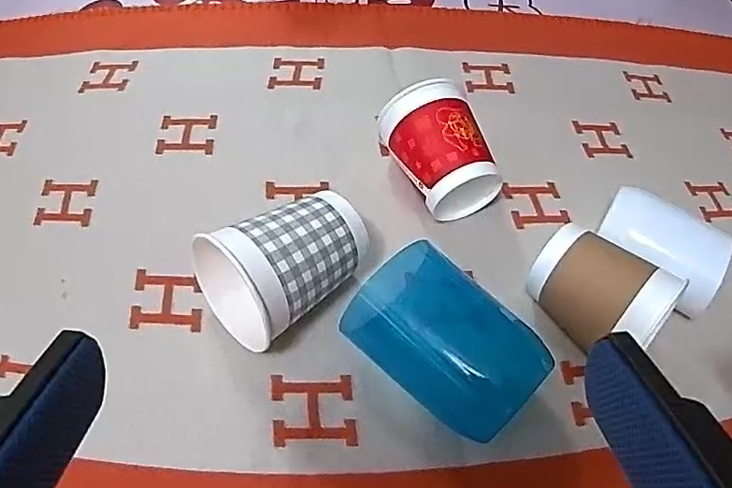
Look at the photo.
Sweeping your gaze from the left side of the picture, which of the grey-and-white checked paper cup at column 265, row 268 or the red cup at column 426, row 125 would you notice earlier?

The grey-and-white checked paper cup.

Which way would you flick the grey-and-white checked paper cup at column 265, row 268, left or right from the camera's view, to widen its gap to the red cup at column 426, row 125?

Left.

